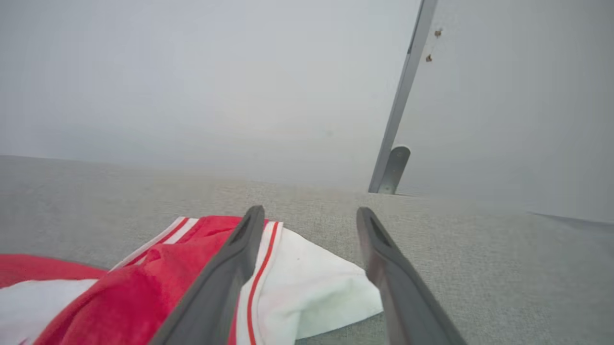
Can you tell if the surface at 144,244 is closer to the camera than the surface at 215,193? Yes
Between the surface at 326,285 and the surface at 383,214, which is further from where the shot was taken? The surface at 383,214
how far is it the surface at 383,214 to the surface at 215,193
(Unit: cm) About 20.8 cm
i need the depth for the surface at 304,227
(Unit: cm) About 26.2 cm
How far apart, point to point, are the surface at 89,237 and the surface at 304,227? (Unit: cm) About 22.9 cm
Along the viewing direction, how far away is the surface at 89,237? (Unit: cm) About 24.4 cm
